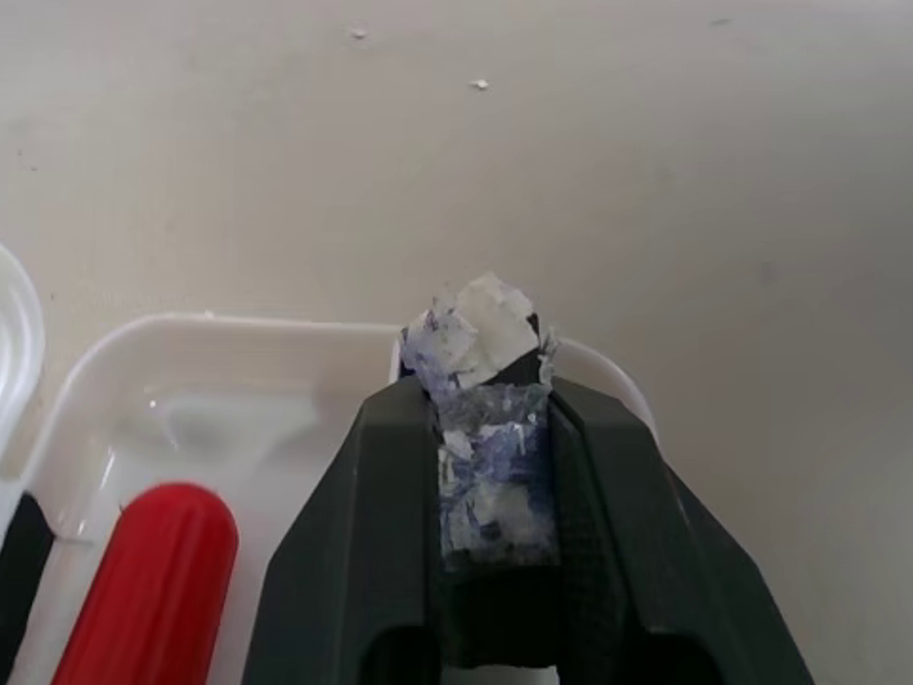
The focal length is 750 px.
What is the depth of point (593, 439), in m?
0.07
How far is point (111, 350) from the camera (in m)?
0.13
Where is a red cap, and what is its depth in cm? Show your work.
Location: (139, 602)
Edge pixels: (87, 599), (216, 629)
Size in the image = sqrt((216 - 87)**2 + (629 - 599)**2) = 132 px
True size ~ 1.8 cm
Depth = focal length * true size / size in the image = 750 * 1.8 / 132 = 10.2 cm
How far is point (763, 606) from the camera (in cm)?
6.1
